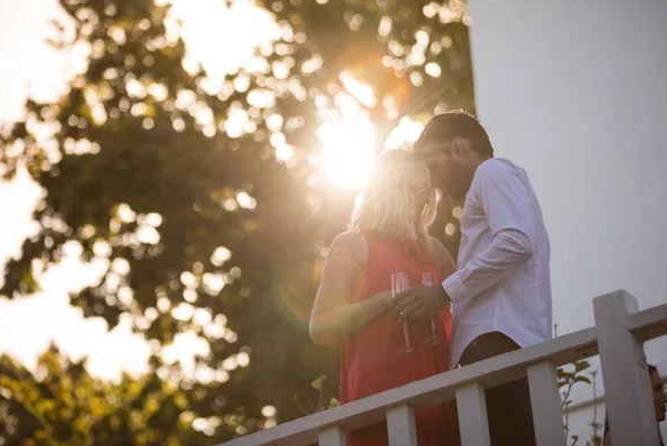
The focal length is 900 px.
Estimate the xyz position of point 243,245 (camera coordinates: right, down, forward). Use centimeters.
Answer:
(-104, 26, 1050)

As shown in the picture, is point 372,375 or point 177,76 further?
point 177,76

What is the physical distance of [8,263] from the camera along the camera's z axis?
11108 millimetres

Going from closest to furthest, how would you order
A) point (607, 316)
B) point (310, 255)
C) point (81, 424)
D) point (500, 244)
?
point (607, 316) → point (500, 244) → point (310, 255) → point (81, 424)

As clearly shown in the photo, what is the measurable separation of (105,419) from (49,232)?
391 centimetres

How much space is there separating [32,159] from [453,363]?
31.0 ft

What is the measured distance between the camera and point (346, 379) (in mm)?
3337

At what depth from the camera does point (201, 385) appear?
11066 millimetres

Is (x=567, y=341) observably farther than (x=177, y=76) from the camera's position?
No

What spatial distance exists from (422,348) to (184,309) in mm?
8303

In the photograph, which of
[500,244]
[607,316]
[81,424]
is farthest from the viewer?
[81,424]

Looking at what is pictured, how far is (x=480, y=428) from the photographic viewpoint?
2494mm

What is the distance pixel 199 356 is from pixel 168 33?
4.32 metres

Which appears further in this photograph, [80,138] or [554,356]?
[80,138]

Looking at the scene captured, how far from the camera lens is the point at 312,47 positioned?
40.0 feet

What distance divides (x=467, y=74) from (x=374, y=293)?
888 centimetres

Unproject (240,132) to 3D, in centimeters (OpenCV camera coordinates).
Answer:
(-117, -115, 1138)

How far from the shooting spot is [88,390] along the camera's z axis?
15419 millimetres

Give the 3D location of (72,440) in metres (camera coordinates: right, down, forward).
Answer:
(-3.96, 3.30, 13.68)

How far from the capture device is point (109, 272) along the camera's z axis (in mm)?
11455

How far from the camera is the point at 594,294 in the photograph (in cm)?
538

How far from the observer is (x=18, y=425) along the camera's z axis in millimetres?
16439

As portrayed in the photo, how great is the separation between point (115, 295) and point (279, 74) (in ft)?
11.7
